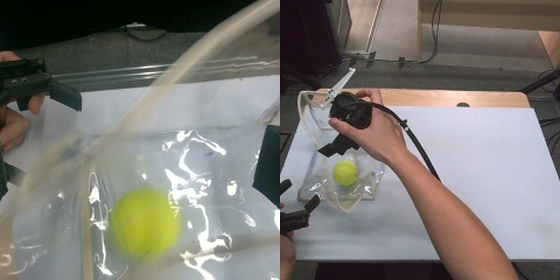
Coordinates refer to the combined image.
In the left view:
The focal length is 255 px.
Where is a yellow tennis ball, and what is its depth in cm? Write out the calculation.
Location: (145, 222)
Edges: (128, 192), (159, 255)
Size in the image = sqrt((159 - 128)^2 + (255 - 192)^2) = 70 px
Physical size: about 7.4 cm
Distance from the camera = focal length * physical size / size in the image = 255 * 7.4 / 70 = 27.0 cm
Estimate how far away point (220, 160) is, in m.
0.305
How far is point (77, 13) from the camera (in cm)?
108.1
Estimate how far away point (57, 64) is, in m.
1.259
